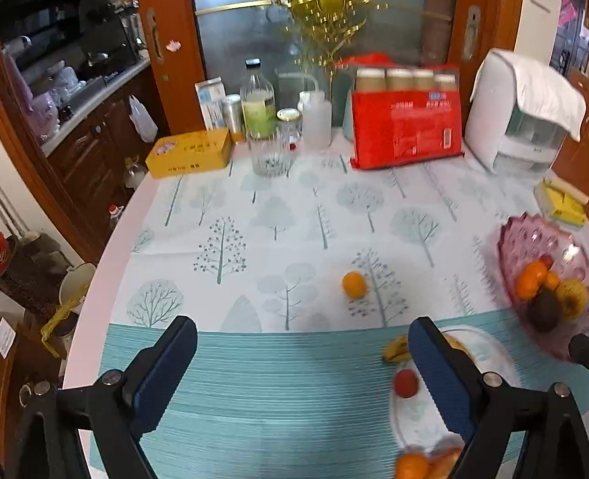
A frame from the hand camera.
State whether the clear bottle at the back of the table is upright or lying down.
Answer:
Upright.
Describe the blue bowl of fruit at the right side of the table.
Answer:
The bowl of fruit on the right is pink or dark red rather than blue, and it holds orange and dark-coloured fruit.
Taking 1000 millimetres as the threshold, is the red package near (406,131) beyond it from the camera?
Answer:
No
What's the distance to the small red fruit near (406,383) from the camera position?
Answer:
Around 264 millimetres
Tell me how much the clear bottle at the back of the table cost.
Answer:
The photo doesn't show what the bottle cost, so I can't tell.
